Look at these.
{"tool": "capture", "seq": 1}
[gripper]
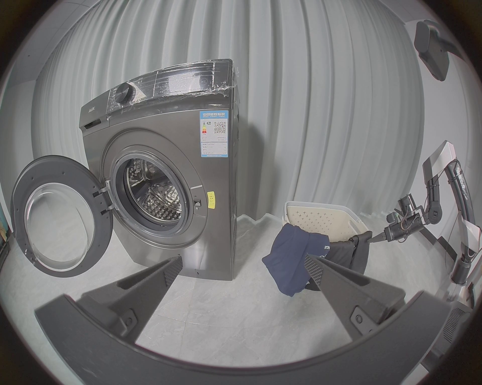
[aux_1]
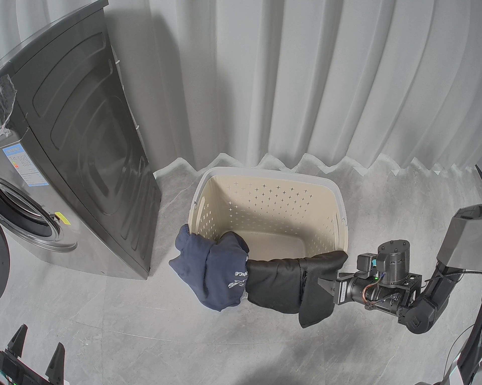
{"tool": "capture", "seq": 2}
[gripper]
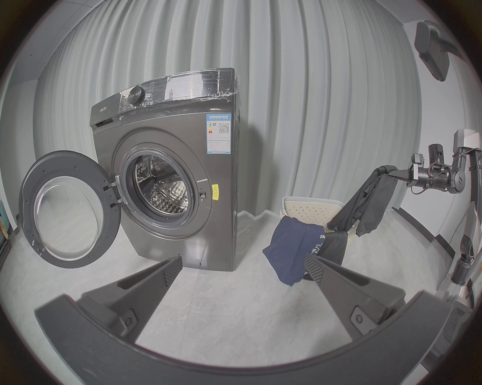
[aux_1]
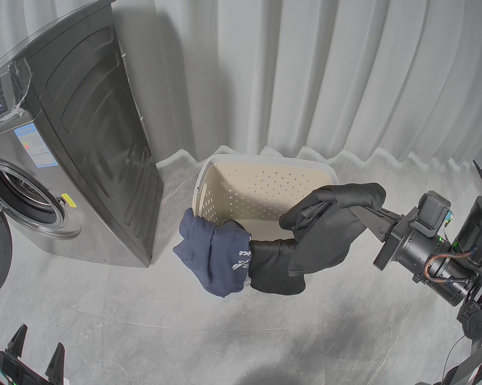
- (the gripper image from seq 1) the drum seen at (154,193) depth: 683 millimeters
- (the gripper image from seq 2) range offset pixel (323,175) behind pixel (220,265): 379 millimeters
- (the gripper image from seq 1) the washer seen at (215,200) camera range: 359 millimeters
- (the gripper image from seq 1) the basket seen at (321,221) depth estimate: 642 millimeters
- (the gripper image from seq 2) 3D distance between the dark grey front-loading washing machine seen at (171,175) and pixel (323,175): 1122 millimeters
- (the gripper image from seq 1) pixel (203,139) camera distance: 289 millimeters
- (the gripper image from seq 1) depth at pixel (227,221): 393 millimeters
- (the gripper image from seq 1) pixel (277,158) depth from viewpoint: 894 millimeters
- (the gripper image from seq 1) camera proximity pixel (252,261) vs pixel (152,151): pixel (152,151)
